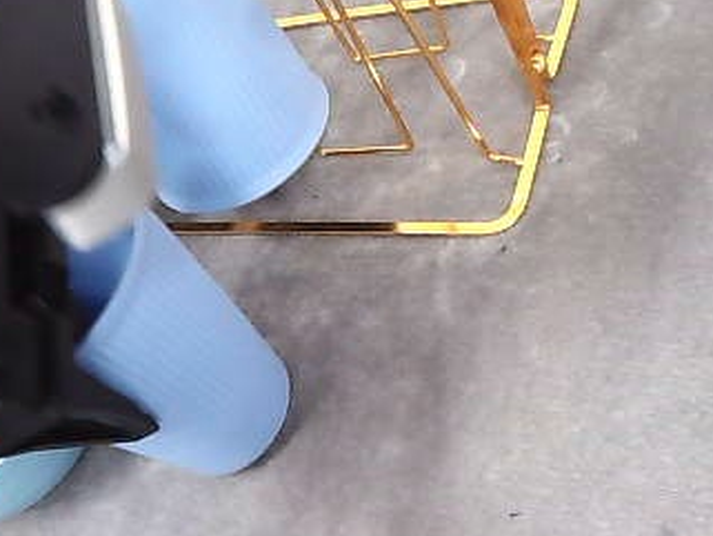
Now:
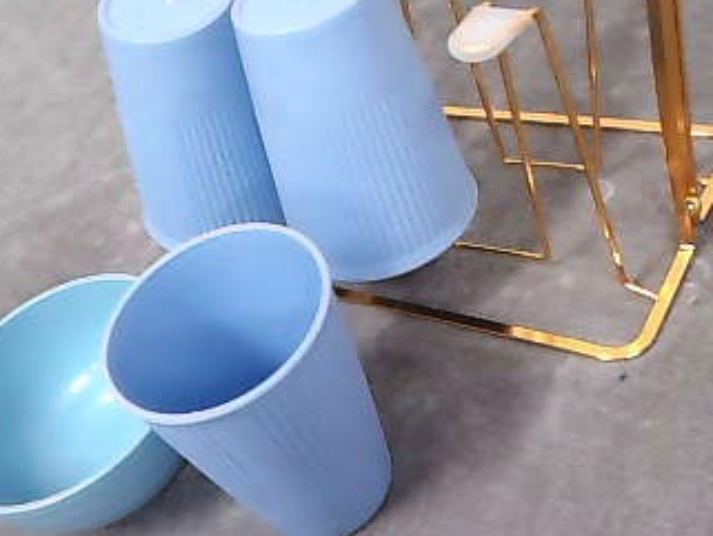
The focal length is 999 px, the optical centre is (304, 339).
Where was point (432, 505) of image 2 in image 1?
[342, 416]
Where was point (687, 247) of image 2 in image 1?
[543, 107]
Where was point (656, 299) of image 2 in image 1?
[522, 164]
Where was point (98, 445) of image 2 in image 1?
hidden
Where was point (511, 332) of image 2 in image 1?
[391, 229]
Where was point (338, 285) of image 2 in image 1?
[210, 219]
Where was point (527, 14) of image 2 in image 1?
out of view
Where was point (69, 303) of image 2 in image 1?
out of view
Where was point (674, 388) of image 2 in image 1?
[552, 248]
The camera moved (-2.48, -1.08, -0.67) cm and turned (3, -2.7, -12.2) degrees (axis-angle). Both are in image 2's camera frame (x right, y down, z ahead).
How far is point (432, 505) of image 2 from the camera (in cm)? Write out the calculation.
Match in image 1: (342, 416)
Lens distortion: small
Corrected for the turn = (342, 416) rotated by (-3, 2.7, 12.2) degrees = (366, 480)
Shift in x = 366 − 432 = -66 px
Pixels from centre = 366 − 304 = 62 px
Depth = (focal length × move right − pixels from centre × move ahead) ÷ shift = (999 × (-2.48) − 62 × (-0.67)) ÷ (-66) = (-2477.52 − (-41.54)) ÷ (-66) = -2435.98 ÷ (-66) = 36.9 cm
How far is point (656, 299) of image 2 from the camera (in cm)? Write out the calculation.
Match in image 1: (522, 164)
Lens distortion: small
Corrected for the turn = (522, 164) rotated by (-3, 2.7, 12.2) degrees = (597, 270)
Shift in x = 597 − 656 = -59 px
Pixels from centre = 597 − 304 = 293 px
Depth = (focal length × move right − pixels from centre × move ahead) ÷ shift = (999 × (-2.48) − 293 × (-0.67)) ÷ (-59) = (-2477.52 − (-196.31)) ÷ (-59) = -2281.21 ÷ (-59) = 38.7 cm
